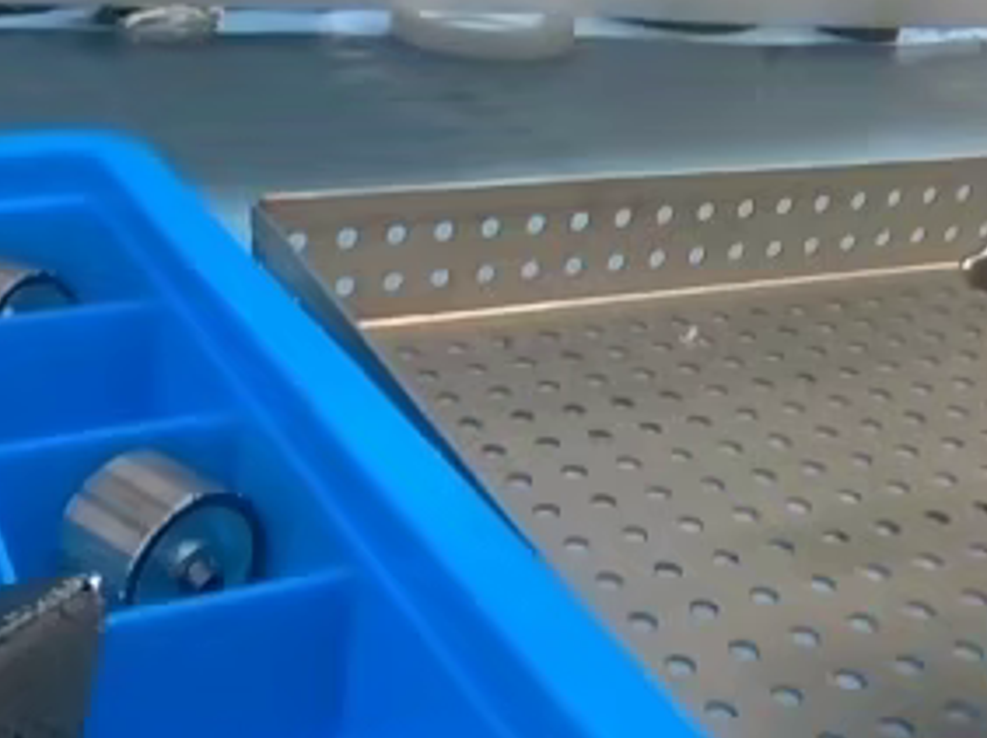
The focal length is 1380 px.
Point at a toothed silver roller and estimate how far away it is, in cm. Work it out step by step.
Location: (159, 526)
Endpoints: (64, 528), (260, 528)
Size in the image = 260 - 64 = 196 px
Physical size ~ 3.5 cm
Distance from the camera = focal length * physical size / size in the image = 1380 * 3.5 / 196 = 24.6 cm
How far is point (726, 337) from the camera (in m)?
0.413
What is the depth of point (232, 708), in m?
0.223
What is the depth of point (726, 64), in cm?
73.1
